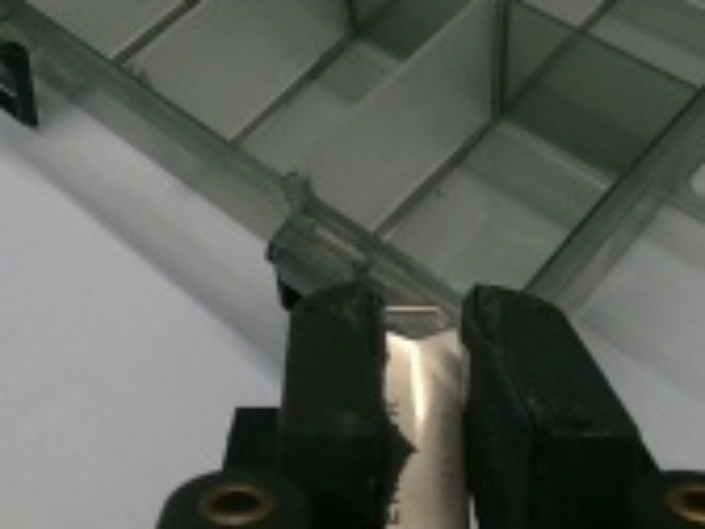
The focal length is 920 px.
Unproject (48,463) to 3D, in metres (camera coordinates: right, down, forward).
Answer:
(-0.065, 0.043, 0.193)

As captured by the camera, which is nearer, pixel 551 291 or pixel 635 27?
pixel 551 291

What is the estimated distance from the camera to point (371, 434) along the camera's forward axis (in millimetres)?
73

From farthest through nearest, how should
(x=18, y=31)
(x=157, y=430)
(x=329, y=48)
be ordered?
(x=329, y=48) → (x=18, y=31) → (x=157, y=430)

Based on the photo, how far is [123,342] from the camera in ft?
0.68

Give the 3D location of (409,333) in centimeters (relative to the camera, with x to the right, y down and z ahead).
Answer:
(0.6, 0.7, 9.6)

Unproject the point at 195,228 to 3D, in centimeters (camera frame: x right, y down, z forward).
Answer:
(-3.8, -0.8, 22.3)

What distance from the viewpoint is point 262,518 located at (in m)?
0.07

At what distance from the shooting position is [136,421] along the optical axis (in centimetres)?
19.6

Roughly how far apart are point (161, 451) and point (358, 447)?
12.9 centimetres

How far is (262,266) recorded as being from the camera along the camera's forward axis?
0.21 meters

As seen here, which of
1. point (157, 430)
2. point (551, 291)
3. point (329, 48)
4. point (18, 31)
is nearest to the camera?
point (551, 291)

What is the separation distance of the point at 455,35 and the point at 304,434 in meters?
0.14

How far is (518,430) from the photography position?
75mm

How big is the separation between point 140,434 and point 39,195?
7.6 cm

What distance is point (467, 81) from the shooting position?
0.680ft

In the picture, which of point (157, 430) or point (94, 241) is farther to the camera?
point (94, 241)

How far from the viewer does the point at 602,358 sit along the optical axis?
19.2 cm

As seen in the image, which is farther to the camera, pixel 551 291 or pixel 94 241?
pixel 94 241

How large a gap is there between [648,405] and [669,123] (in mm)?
57

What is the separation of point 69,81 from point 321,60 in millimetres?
67

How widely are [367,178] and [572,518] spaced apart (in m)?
0.13

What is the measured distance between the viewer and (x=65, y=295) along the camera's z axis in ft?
0.71
